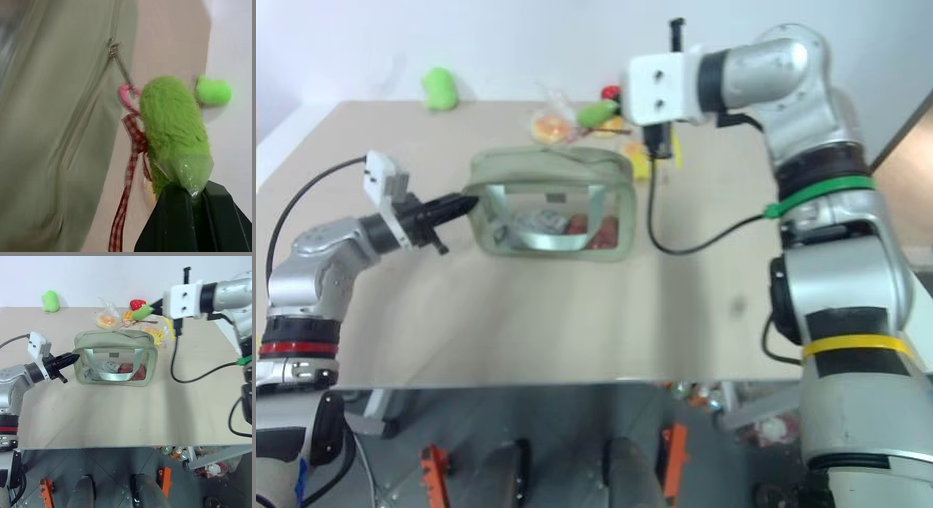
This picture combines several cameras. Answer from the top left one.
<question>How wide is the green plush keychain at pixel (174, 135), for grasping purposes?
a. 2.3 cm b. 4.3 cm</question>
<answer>a</answer>
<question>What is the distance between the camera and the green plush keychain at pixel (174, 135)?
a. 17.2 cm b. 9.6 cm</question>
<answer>b</answer>
